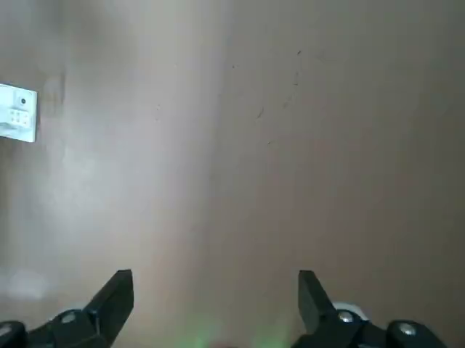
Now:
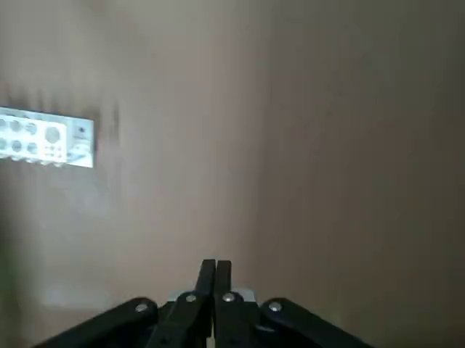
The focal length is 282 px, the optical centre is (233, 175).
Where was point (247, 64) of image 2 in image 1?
[203, 48]
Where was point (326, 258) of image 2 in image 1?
[273, 258]
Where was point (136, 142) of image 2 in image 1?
[82, 120]
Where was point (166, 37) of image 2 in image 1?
[120, 11]
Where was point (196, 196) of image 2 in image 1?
[142, 182]
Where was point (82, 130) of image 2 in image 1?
[23, 101]
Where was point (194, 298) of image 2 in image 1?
on the gripper
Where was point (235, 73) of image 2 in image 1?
[190, 57]
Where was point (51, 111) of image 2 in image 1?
out of view
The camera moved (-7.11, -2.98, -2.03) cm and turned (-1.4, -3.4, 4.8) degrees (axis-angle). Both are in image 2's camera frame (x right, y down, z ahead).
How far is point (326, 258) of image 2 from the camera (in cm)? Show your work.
Match in image 1: (273, 258)
Lens distortion: small
Without the rotation = (273, 258) rotated by (1.4, 3.4, -4.8) degrees = (296, 247)
Disparity in x = 296 − 326 = -30 px
Pixels from centre = 296 − 233 = 63 px
Depth = (focal length × move right − pixels from centre × move ahead) ÷ disparity = (282 × (-7.11) − 63 × (-2.03)) ÷ (-30) = (-2005.02 − (-127.89)) ÷ (-30) = -1877.13 ÷ (-30) = 62.6 cm
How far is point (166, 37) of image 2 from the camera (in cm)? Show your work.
Match in image 1: (120, 11)
Lens distortion: small
Without the rotation = (120, 11) rotated by (1.4, 3.4, -4.8) degrees = (124, 15)
Disparity in x = 124 − 166 = -42 px
Pixels from centre = 124 − 233 = -109 px
Depth = (focal length × move right − pixels from centre × move ahead) ÷ disparity = (282 × (-7.11) − (-109) × (-2.03)) ÷ (-42) = (-2005.02 − 221.27) ÷ (-42) = -2226.29 ÷ (-42) = 53.0 cm
